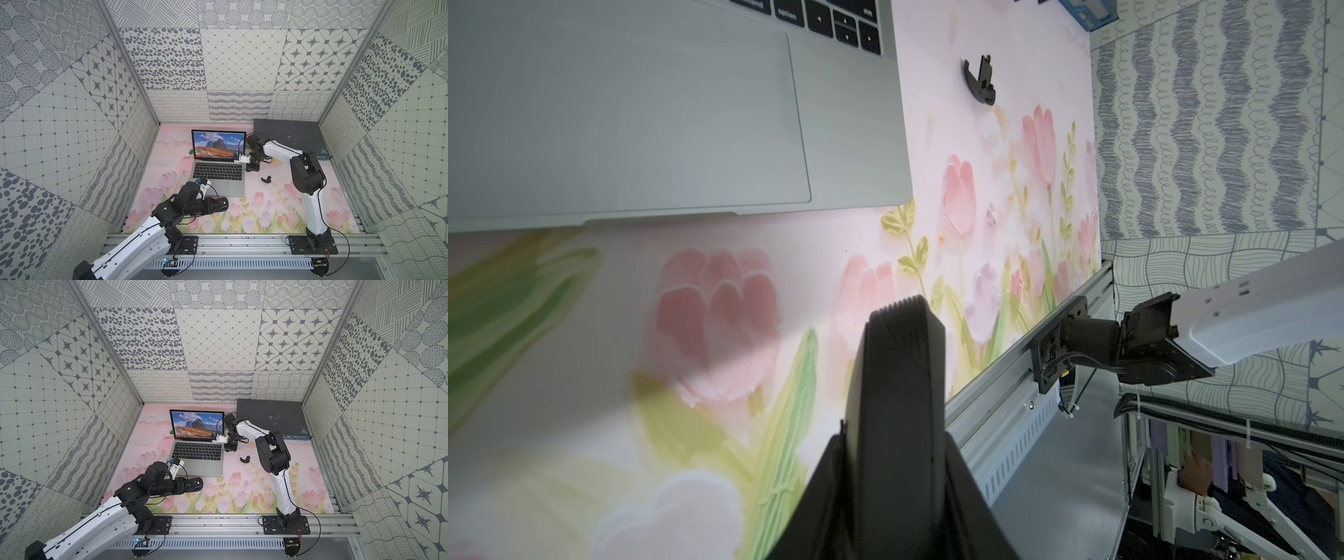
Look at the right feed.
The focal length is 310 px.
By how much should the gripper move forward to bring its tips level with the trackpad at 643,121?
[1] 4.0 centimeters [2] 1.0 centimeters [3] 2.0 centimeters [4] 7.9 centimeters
4
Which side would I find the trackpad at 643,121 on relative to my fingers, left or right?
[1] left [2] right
1
